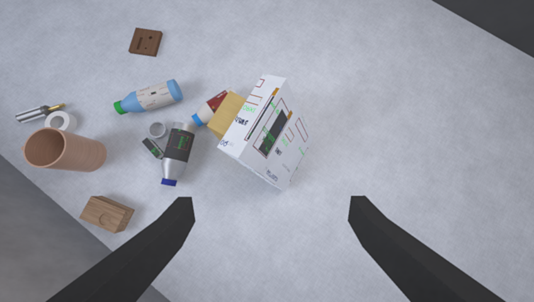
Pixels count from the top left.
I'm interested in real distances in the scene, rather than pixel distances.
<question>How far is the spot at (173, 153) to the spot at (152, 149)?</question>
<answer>6.3 centimeters</answer>
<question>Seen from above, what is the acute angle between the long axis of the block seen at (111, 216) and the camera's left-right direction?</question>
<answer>22°</answer>
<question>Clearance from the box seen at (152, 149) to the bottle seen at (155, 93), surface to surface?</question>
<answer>6.5 centimeters</answer>
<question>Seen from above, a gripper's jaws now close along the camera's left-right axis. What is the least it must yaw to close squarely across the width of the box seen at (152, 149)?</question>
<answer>48°</answer>
